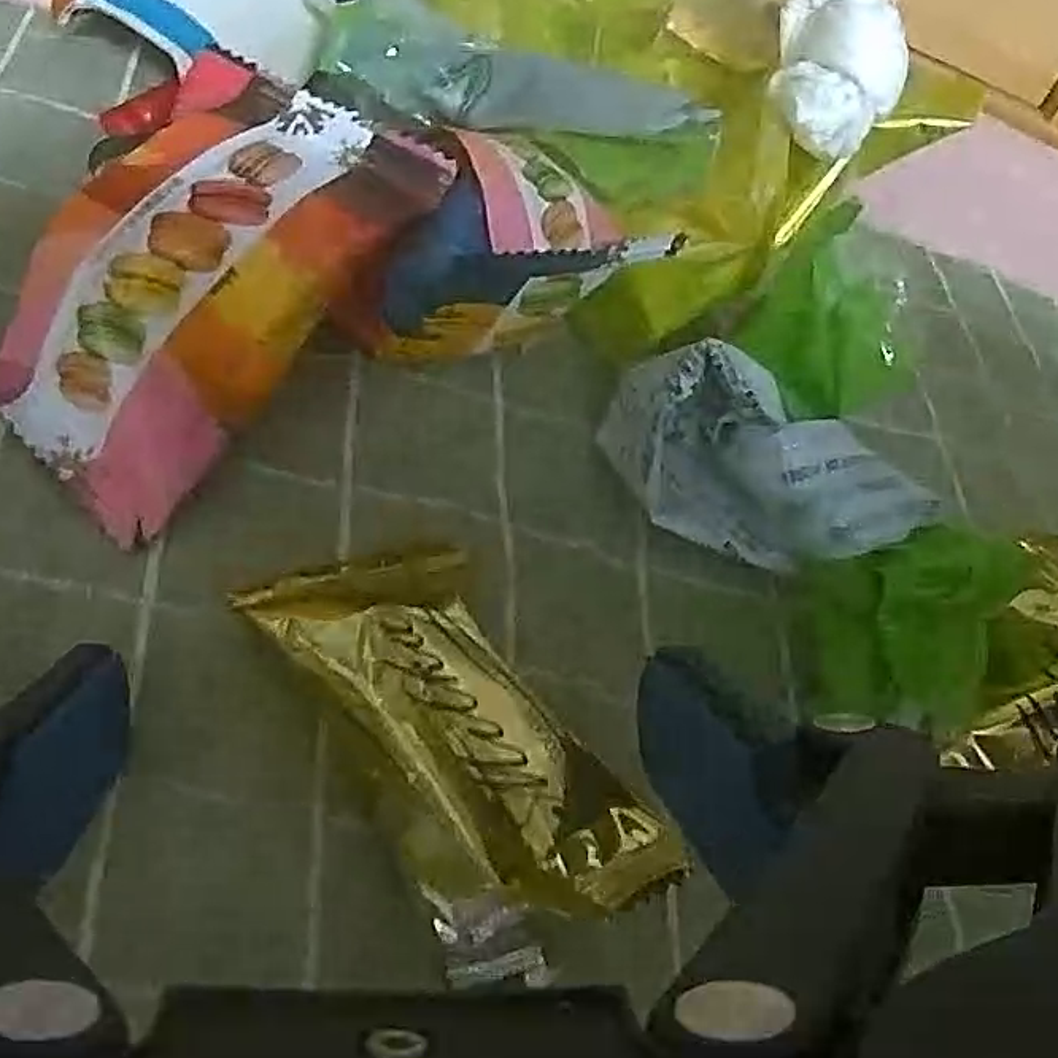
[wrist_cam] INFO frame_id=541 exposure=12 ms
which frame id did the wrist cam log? The logged frame id is 541.
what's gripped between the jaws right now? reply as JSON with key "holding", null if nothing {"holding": null}
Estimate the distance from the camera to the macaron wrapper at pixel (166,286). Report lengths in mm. about 188 mm
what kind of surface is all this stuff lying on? It's a dark grey-green surface with a grid of pale lines.
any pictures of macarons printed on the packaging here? Yes, there are colourful macarons printed on the packaging at the upper left.
